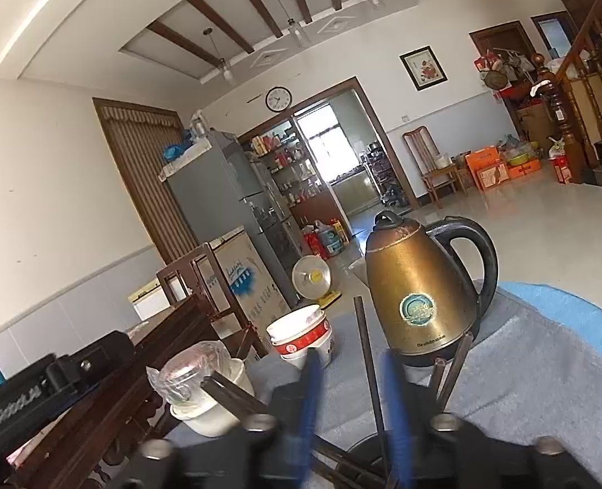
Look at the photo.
pixel [400, 128] depth estimate: 4.33 m
farther from camera (pixel [237, 305] vs pixel [496, 18]): pixel [496, 18]
camera range to pixel [402, 164]: 4.45 m
estimated depth of pixel [587, 259]: 1.33 m
